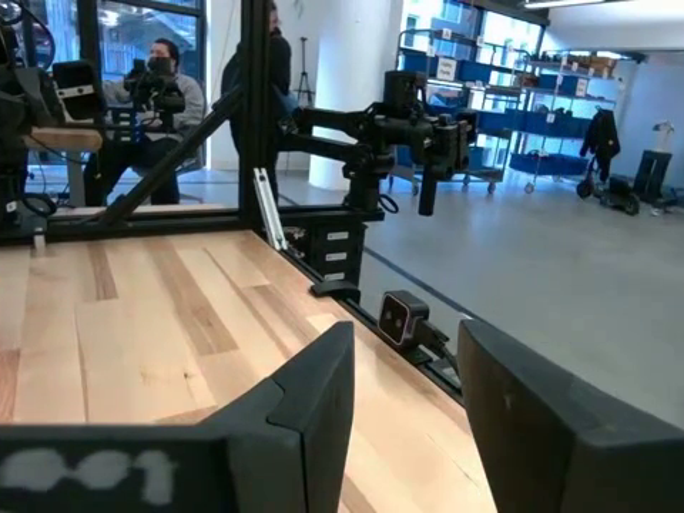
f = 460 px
From the camera's viewpoint, the closer of the point at (609, 195) and the point at (448, 227) is the point at (448, 227).
Seen from the camera, the point at (232, 368) lies at a depth of 1.4 feet.
The distance from the camera to the point at (659, 304) comes out to 8.8 feet.
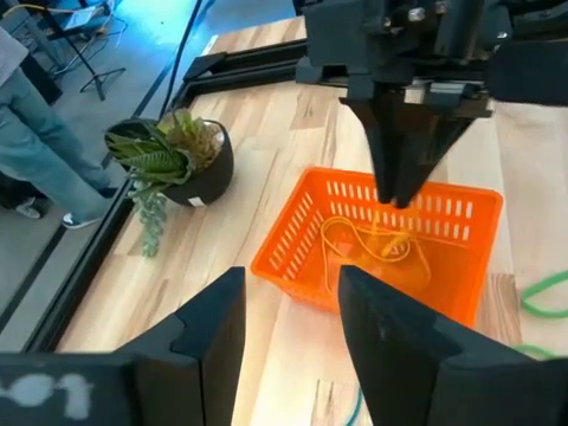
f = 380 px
From the camera's viewpoint, the closer of the point at (56, 68) and the point at (516, 348) is the point at (516, 348).
Seen from the camera, the point at (476, 277) lies at a depth of 0.8 feet.
The distance from the camera to the point at (420, 383) comes out to 0.2 feet.
